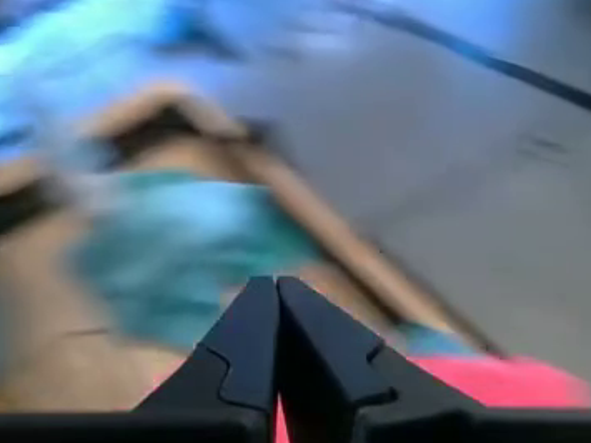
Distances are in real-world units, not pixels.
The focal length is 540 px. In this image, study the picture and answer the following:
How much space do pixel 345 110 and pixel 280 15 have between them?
0.929 meters

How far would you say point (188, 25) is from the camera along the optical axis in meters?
2.894

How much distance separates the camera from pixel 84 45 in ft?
9.768

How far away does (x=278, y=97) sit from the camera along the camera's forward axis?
7.491ft

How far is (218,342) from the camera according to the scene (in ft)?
0.246

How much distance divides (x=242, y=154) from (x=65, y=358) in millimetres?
316

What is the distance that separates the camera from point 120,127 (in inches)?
30.01

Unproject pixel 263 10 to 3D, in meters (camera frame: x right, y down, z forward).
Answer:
(-0.175, -1.120, 2.831)

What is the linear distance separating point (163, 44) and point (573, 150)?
6.626ft

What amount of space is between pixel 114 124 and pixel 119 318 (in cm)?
35.1

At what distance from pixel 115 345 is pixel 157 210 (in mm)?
144

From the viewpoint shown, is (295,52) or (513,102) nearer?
(513,102)

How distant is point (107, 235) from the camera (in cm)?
54.1

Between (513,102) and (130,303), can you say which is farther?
(513,102)

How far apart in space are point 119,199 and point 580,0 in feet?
7.730

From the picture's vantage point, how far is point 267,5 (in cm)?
286.5

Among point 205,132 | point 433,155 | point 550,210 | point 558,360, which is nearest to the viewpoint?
point 205,132

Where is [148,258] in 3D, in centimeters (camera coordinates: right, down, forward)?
(-14.4, 3.7, 51.5)

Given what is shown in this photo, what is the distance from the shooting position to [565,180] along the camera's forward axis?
170.4cm

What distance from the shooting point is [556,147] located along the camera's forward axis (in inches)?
70.74

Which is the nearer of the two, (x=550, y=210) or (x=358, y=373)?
(x=358, y=373)

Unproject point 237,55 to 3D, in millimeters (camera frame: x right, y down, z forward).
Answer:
(-289, -806, 2583)

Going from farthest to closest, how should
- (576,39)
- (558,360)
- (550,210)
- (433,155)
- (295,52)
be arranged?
(295,52) → (576,39) → (433,155) → (550,210) → (558,360)
